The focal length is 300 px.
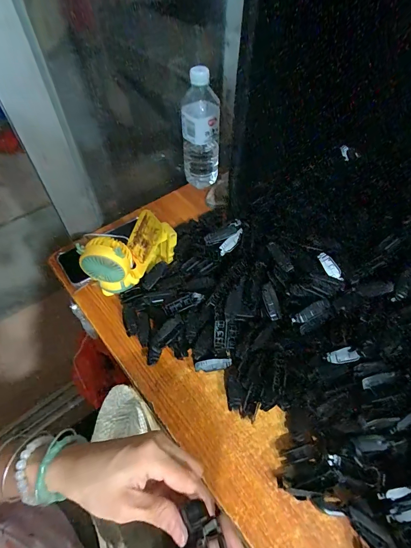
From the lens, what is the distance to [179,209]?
24.22 inches

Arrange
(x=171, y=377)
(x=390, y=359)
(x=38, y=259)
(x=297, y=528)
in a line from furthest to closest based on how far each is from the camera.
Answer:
(x=38, y=259)
(x=171, y=377)
(x=390, y=359)
(x=297, y=528)

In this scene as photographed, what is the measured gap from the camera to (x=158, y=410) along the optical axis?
0.375 m

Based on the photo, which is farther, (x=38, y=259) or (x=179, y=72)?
(x=38, y=259)

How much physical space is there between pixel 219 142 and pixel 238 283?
0.313 m

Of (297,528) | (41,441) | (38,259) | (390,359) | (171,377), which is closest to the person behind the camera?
(41,441)

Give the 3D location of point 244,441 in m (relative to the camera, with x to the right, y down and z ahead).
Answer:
(0.045, 0.198, 0.353)

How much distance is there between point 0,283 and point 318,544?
1396 mm

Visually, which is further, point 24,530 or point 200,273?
point 200,273

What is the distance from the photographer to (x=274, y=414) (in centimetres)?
37.2

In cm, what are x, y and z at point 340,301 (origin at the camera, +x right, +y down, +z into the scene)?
(17.4, 3.5, 38.6)

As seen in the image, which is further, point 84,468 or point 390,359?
point 390,359

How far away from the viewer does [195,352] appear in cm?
39.9

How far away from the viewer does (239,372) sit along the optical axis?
385mm

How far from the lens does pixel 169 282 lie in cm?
44.1

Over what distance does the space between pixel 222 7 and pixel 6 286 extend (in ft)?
4.260

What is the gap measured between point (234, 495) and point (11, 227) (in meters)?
1.503

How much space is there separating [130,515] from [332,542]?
0.219m

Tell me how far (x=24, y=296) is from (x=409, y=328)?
1.320 meters

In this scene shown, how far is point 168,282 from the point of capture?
0.442 m

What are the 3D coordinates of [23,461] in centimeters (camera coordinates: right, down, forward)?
(-15.6, 16.0, 25.7)

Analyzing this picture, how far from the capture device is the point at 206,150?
1.920 ft

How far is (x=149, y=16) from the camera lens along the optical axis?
30.0 centimetres
